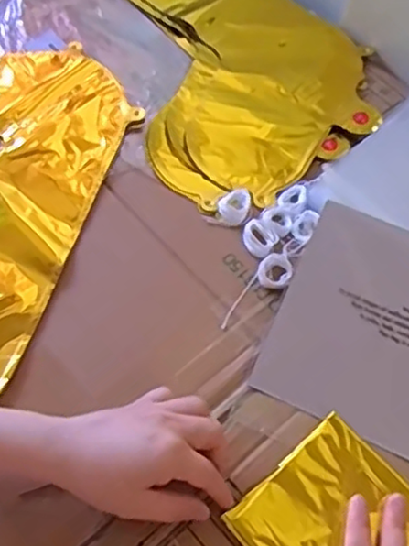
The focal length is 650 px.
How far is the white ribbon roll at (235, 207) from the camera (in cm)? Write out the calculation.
Endpoints: (234, 189), (234, 227)
True span ≈ 3.2 cm
Apparent span = 227 - 189 = 38 px
Distance from the camera = focal length × true span / apparent span = 650 × 3.2 / 38 = 54.7 cm
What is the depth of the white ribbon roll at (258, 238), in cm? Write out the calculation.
Endpoints: (244, 226), (271, 250)
True span ≈ 3.1 cm
Apparent span = √((271 - 244)² + (250 - 226)²) = 36 px
Distance from the camera = focal length × true span / apparent span = 650 × 3.1 / 36 = 56.0 cm
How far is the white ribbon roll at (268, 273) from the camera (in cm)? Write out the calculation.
Endpoints: (255, 272), (293, 272)
True span ≈ 3.0 cm
Apparent span = 293 - 255 = 38 px
Distance from the camera = focal length × true span / apparent span = 650 × 3.0 / 38 = 51.3 cm
